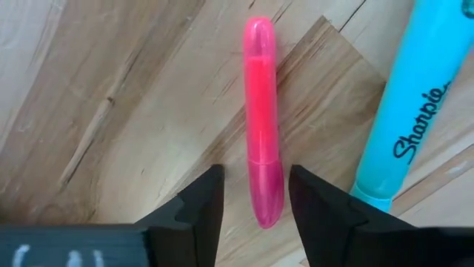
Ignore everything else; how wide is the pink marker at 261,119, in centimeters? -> Around 1.1 centimeters, I'd say.
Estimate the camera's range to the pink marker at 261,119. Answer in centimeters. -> 8.5 centimeters or so.
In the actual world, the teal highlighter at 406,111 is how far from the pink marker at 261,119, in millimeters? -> About 44 millimeters apart.
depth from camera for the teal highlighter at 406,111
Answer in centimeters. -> 6.8 centimeters.
